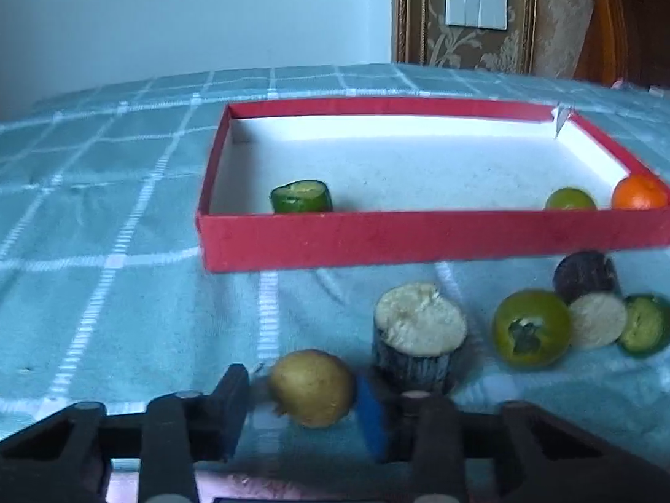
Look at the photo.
If the orange @ (638, 191) were shoved to the left across the picture, would it head toward the middle or the edge?
(A) the edge
(B) the middle
(B)
Would taping a card over the left half of the image leave the orange @ (638, 191) mostly uncovered?
(A) yes
(B) no
(A)
Which direction, left or right, in the image should the tan oval fruit @ (311, 385) be carried to place it onto the green round fruit @ (532, 321)?
(A) right
(B) left
(A)
Consider two claims. First: the green round fruit @ (532, 321) is farther from the lens than the orange @ (638, 191). Second: the orange @ (638, 191) is farther from the lens than the green round fruit @ (532, 321). Which one is correct, the second claim or the first claim?
(A) the second claim
(B) the first claim
(A)
Which side of the frame, right or left, would you cut away to lose the green round fruit @ (532, 321) while keeping the tan oval fruit @ (311, 385)?
(A) left
(B) right
(B)
